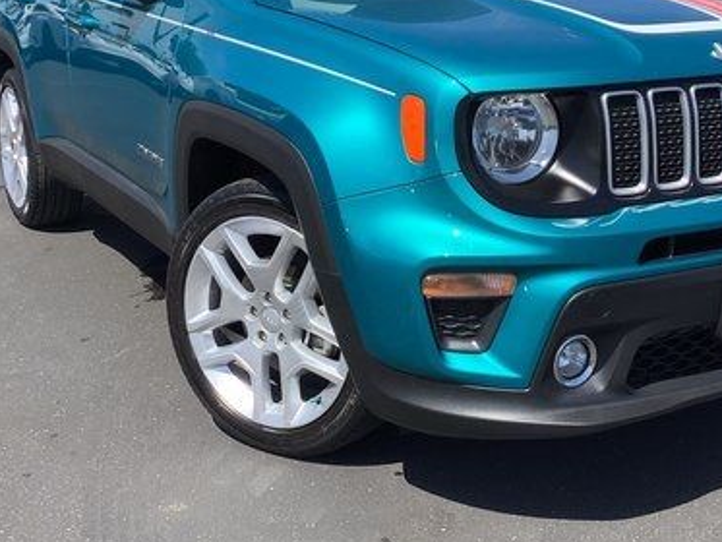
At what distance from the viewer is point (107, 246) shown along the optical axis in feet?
17.7

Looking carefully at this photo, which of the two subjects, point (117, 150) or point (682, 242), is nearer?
point (682, 242)

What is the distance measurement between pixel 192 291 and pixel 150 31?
0.87 metres

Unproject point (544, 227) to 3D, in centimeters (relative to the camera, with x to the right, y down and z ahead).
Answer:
(41, -10, 255)

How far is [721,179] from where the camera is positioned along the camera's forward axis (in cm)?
275

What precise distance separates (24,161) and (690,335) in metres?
3.71

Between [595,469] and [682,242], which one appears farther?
[595,469]

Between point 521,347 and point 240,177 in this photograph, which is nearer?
point 521,347

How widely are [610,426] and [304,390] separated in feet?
3.15

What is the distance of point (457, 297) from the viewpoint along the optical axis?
2605 millimetres

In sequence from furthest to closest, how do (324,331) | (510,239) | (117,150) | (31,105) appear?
1. (31,105)
2. (117,150)
3. (324,331)
4. (510,239)

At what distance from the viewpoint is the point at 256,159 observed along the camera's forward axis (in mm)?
3042

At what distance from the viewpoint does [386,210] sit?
104 inches

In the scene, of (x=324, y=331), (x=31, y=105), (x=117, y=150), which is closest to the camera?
(x=324, y=331)

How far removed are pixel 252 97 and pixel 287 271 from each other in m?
0.48

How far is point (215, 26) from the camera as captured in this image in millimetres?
3262

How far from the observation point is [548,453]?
334cm

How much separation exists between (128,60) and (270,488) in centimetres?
152

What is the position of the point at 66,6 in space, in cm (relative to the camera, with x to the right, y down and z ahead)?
(-114, -102, 446)

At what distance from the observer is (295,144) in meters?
2.84

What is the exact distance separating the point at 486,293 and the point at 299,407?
832mm

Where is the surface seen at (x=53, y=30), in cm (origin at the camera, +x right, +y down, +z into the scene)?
(-123, -96, 462)

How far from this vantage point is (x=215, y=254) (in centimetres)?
329
